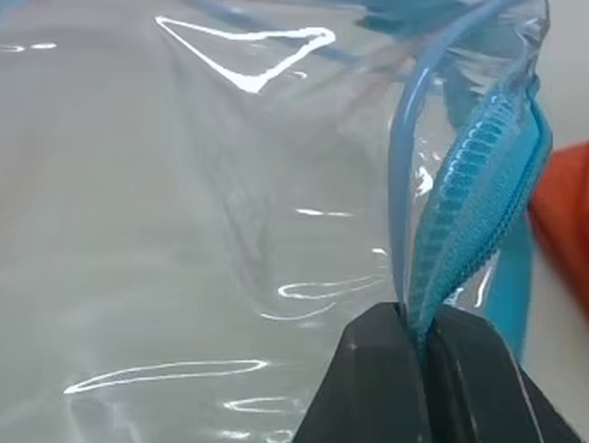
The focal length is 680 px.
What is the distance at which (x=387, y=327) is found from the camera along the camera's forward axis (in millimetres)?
79

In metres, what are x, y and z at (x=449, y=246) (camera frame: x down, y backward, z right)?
(0.003, -0.086, 0.020)

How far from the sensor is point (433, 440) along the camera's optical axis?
0.221ft

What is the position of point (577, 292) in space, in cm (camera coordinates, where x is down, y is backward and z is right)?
(2.5, -22.8, 9.8)

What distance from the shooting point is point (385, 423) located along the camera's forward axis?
0.210 ft

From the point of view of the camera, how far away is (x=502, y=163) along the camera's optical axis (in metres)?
0.09

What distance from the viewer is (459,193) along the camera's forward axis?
0.09m

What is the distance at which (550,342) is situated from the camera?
0.678 ft

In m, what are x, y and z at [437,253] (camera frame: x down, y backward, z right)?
(0.004, -0.085, 0.018)

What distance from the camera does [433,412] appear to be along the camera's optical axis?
0.228 feet

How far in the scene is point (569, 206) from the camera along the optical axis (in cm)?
24.9

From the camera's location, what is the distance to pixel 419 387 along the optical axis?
0.227ft
